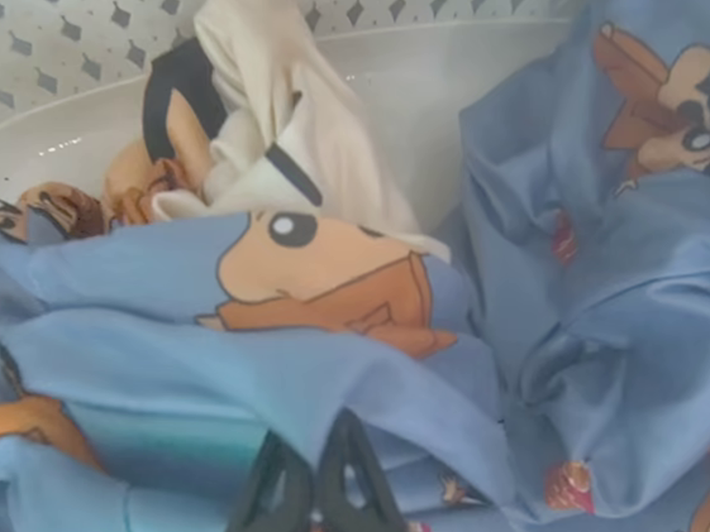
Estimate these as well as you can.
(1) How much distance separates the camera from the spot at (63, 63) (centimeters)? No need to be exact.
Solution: 13
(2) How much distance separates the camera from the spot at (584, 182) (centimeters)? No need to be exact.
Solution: 14
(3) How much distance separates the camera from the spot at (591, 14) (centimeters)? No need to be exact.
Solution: 14
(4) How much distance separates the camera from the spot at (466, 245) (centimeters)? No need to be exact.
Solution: 17
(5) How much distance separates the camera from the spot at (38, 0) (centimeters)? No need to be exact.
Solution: 11
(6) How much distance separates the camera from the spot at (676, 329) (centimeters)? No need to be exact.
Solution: 12
